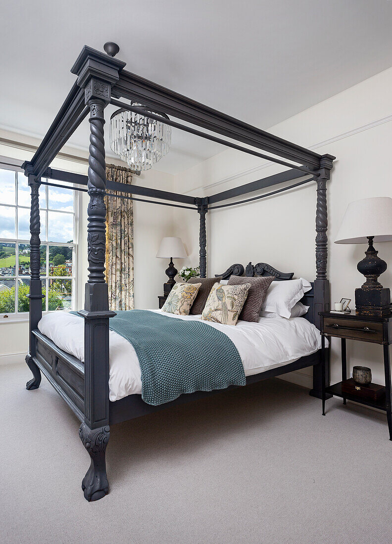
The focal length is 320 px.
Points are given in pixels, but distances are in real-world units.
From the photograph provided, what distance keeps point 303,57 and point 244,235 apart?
193cm

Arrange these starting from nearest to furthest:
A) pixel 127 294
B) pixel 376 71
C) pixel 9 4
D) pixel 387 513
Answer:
pixel 387 513, pixel 9 4, pixel 376 71, pixel 127 294

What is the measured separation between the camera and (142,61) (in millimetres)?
2613

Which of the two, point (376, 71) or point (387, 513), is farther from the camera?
point (376, 71)

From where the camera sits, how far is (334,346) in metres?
2.94

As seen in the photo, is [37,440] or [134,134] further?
[134,134]

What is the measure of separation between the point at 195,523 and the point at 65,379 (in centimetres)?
117

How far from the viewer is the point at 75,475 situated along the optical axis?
1.75 m

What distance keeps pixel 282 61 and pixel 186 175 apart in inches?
103

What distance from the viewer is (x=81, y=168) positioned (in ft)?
14.3

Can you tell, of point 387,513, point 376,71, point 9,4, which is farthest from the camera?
point 376,71

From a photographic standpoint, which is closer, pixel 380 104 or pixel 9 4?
pixel 9 4

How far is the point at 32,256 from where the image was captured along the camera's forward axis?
305 centimetres

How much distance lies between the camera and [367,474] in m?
1.74

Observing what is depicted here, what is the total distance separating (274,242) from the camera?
359 cm

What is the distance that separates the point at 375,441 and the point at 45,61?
148 inches

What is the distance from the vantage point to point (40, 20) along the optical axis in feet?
7.17

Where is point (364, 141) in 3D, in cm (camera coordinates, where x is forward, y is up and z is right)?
(278, 114, 147)

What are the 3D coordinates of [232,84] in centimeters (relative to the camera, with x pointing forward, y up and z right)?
(290, 171, 33)

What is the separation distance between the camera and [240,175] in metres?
4.04

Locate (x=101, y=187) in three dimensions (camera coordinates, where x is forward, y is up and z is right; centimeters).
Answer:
(165, 44, -49)

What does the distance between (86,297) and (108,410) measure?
592 millimetres

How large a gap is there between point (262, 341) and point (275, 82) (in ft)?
7.48
